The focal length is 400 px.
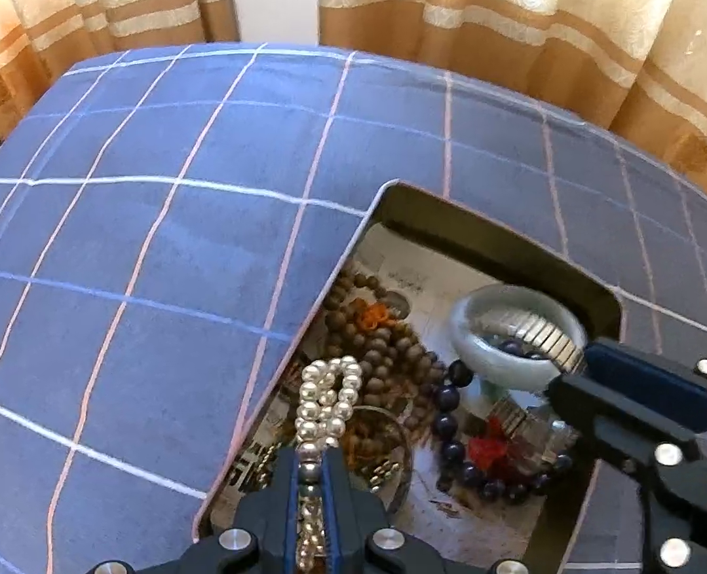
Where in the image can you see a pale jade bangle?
(491,357)

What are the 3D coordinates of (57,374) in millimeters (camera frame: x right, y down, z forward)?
(-172, 45, 185)

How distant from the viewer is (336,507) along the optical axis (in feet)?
0.272

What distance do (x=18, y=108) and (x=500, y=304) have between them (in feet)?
3.434

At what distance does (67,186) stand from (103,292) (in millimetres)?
122

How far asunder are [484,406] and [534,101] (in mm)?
305

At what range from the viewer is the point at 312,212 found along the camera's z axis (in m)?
0.250

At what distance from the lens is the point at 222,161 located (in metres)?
0.268

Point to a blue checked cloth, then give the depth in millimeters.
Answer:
(144, 272), 221 millimeters

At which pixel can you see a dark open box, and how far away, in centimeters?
(504, 246), 21.1 centimeters

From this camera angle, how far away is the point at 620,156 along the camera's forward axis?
32.3 cm

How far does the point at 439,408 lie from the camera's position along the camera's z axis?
18.8cm

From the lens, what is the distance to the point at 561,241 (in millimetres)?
262

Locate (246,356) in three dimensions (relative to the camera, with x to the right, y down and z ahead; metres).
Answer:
(-0.056, 0.036, 0.201)

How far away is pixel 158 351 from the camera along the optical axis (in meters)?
0.198

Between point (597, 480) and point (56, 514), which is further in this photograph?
point (597, 480)

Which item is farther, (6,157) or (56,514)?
(6,157)

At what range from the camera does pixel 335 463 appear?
102mm

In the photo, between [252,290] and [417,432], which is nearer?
[417,432]

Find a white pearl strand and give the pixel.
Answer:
(327,393)

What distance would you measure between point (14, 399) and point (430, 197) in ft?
0.890
